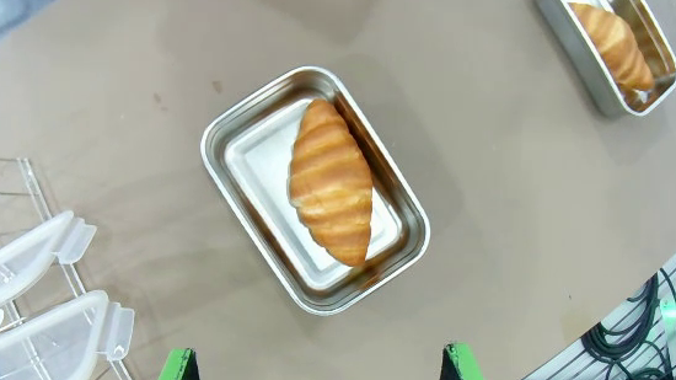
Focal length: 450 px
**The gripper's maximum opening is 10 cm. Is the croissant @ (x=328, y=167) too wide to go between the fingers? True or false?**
false

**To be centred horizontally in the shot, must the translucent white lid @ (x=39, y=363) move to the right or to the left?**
right

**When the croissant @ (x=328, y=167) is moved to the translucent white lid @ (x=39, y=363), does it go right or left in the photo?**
left

